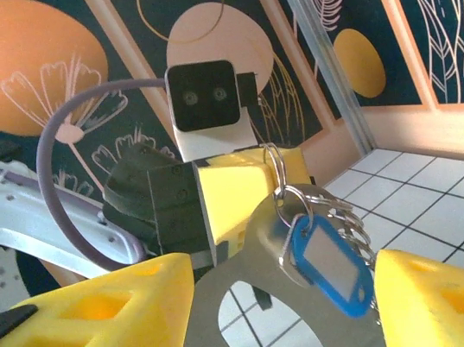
1. What forward distance along the gripper's pointing direction separates the fingertips from the blue-headed key located at 331,263 in m?
0.015 m.
2. aligned with the blue-headed key located at 331,263 within 0.009 m?
Nope.
